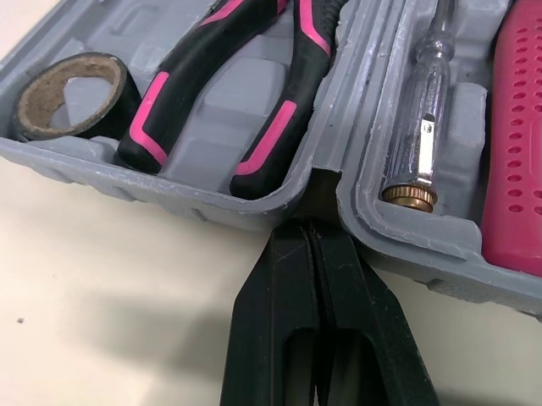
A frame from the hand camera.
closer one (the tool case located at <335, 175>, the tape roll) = The tool case.
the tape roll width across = 4.1 centimeters.
